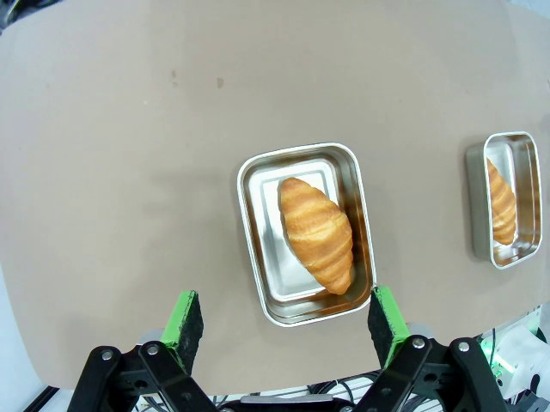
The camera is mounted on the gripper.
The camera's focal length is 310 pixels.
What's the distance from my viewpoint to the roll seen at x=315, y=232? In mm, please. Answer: 321 mm
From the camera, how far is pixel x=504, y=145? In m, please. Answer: 0.381 m
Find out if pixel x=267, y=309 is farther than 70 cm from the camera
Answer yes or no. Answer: no
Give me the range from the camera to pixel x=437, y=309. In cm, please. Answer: 39.7 cm
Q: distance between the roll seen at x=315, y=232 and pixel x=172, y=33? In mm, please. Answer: 301 mm
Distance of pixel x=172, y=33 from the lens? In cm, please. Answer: 33.7 cm
